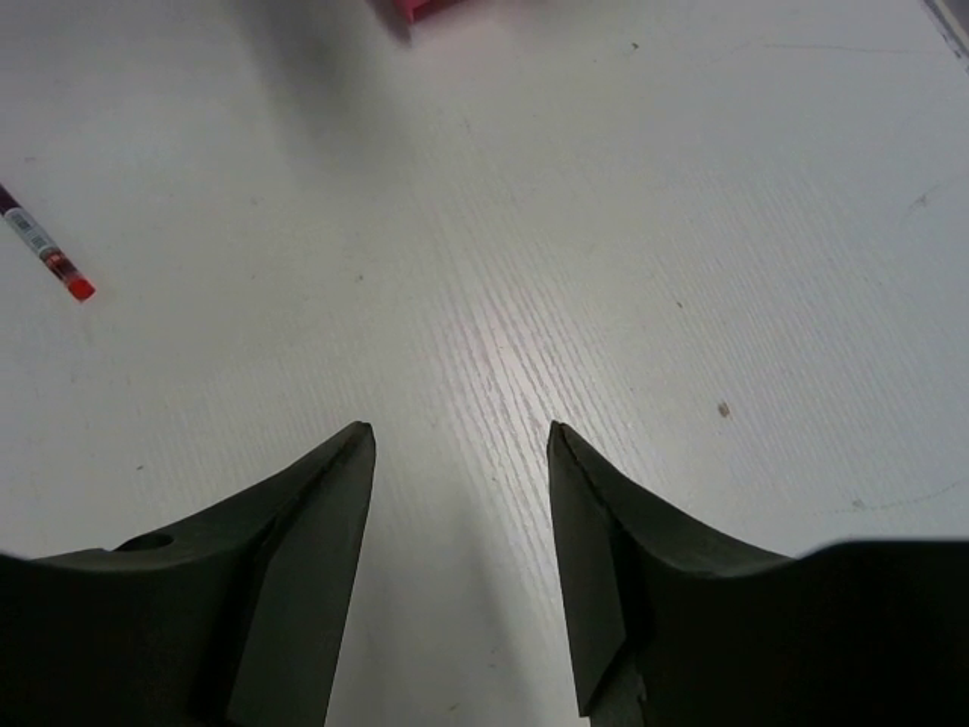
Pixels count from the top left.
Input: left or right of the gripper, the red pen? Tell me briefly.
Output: Left, no doubt.
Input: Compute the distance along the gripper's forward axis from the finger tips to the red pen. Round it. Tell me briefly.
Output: 16 centimetres more.
